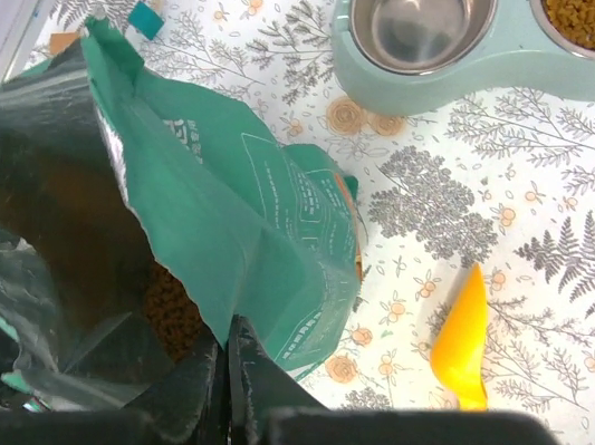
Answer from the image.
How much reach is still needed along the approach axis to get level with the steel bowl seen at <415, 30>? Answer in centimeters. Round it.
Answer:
The axial distance from the jaws to the steel bowl seen at <415, 30> is 37 centimeters.
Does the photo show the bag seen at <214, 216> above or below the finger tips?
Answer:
In the photo, the bag seen at <214, 216> is above the finger tips.
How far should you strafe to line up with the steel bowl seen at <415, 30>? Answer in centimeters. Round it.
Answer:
The lateral move that lines the hand up with the steel bowl seen at <415, 30> is 17 centimeters to the right.
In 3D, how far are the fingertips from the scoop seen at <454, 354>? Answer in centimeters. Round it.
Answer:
From the end effector fingertips to the scoop seen at <454, 354> it is 33 centimeters.
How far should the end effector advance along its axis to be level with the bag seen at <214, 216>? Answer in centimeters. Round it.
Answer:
The forward distance from the fingertips along the approach axis to the bag seen at <214, 216> is 2 centimeters.
